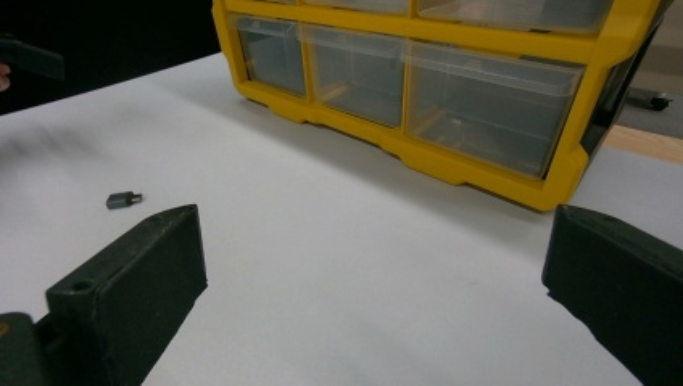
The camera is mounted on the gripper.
- camera range to pixel [166, 73]: 57.9 cm
- d(pixel [598, 108], pixel [166, 73]): 59.7 cm
- 3D distance between pixel [268, 277] and pixel [596, 200]: 24.7 cm
- distant one of pixel [268, 277], pixel [637, 134]: pixel [637, 134]
- pixel [596, 200] distance from lens: 26.2 cm
- more distant of pixel [675, 222] / pixel [190, 79]: pixel [190, 79]
